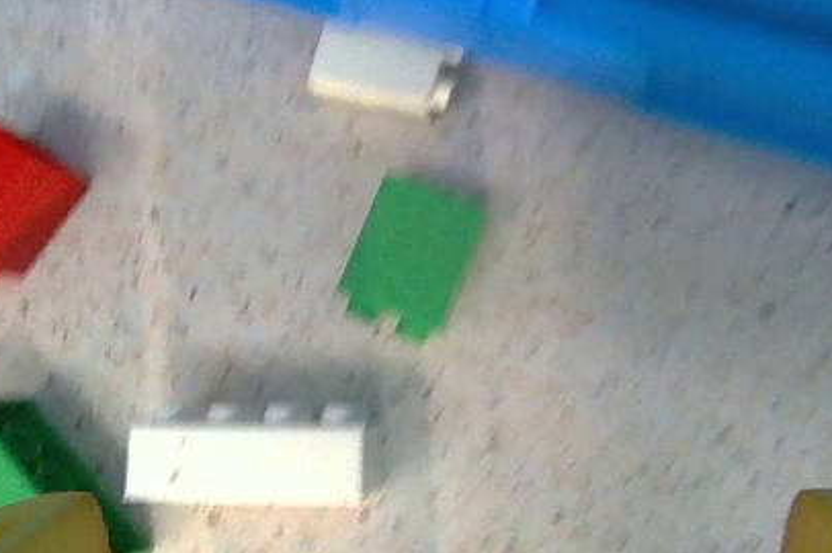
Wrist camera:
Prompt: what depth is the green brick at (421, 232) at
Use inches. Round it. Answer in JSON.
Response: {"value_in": 9}

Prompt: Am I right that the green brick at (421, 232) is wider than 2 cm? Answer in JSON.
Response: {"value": true}

